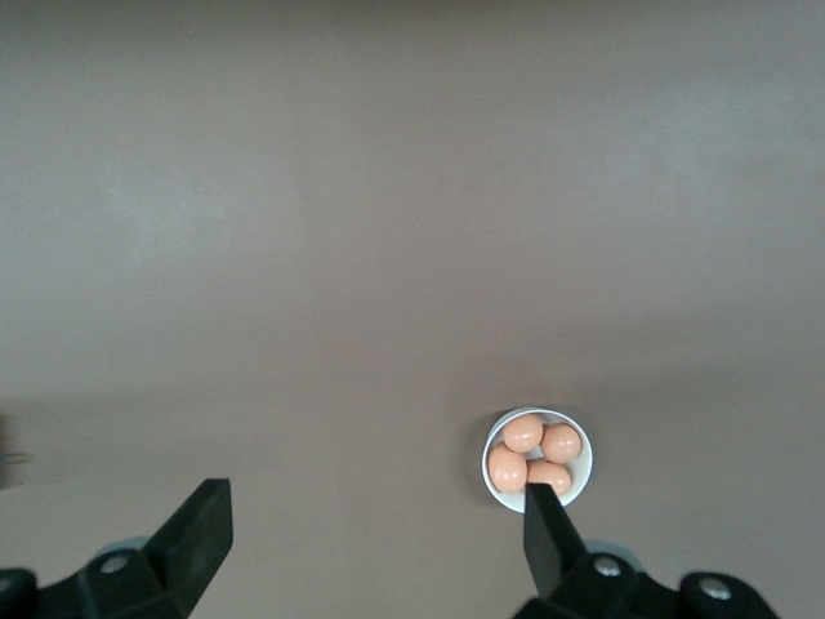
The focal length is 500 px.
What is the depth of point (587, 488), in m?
0.585
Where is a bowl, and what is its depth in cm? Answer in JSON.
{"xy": [580, 467], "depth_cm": 54.7}
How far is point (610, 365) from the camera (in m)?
0.568
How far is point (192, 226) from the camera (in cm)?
54.3
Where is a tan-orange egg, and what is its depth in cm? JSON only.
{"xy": [522, 432], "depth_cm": 52.8}
